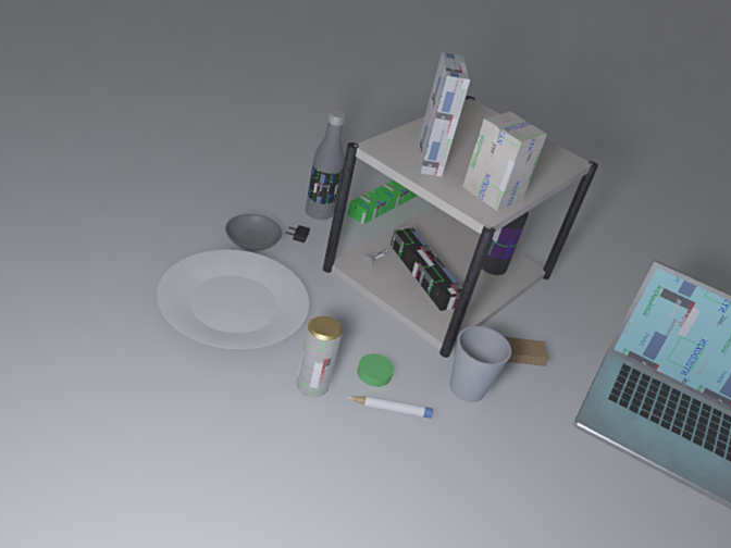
From where the picture was taken, the box seen at column 504, row 160 is about 4.0 feet away.
From where the picture was taken, the bottle seen at column 326, row 171 is about 5.1 feet away.
From where the picture was taken, the laptop seen at column 707, row 389 is about 4.6 feet away.
From where the picture was taken, point column 199, row 320 is about 4.4 feet away.
From where the picture was taken, point column 242, row 341 is about 4.3 feet away.
